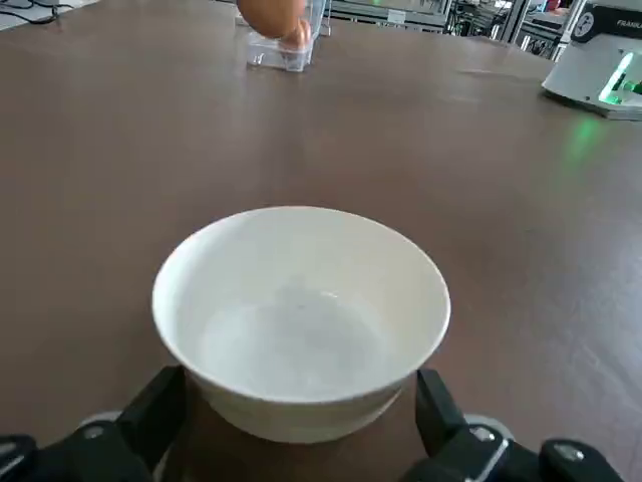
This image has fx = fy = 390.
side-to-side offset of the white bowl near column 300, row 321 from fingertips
Roughly 0.3 cm to the left for the white bowl near column 300, row 321.
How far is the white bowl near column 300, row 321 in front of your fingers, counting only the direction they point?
About 3.6 cm, forward only.
